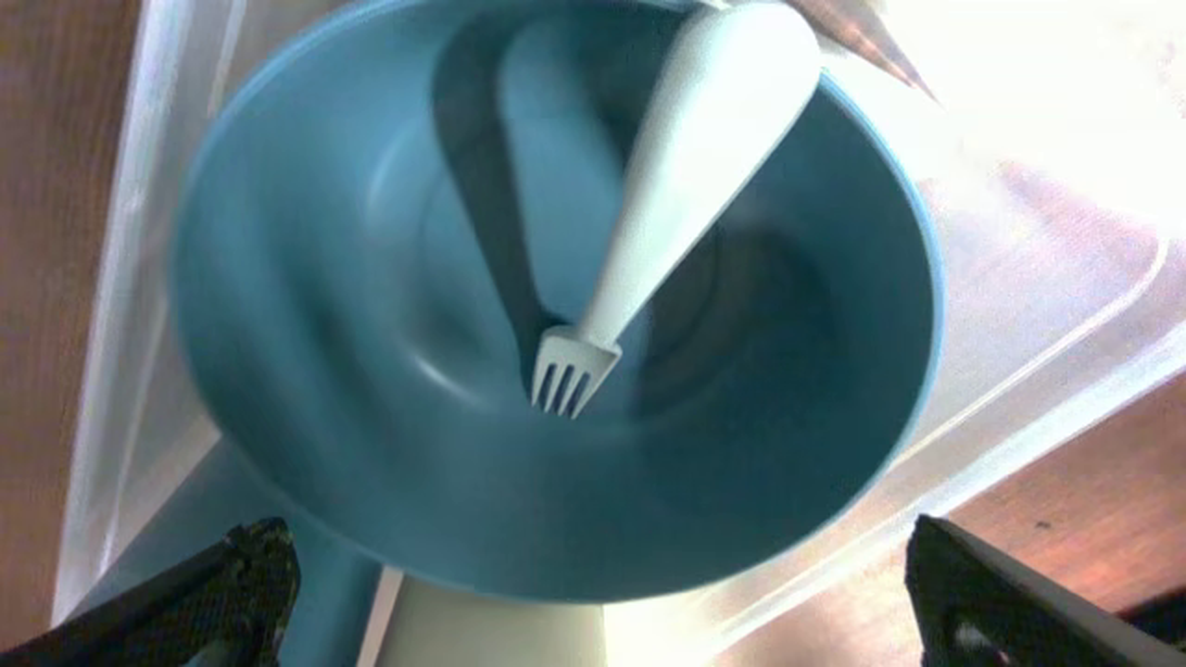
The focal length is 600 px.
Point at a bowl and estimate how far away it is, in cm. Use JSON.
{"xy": [371, 317], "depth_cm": 19.1}
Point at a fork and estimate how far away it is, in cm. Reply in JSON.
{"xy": [647, 204], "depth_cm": 11.5}
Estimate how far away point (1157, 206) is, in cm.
19.8
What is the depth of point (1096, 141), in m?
0.186
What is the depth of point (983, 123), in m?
0.185
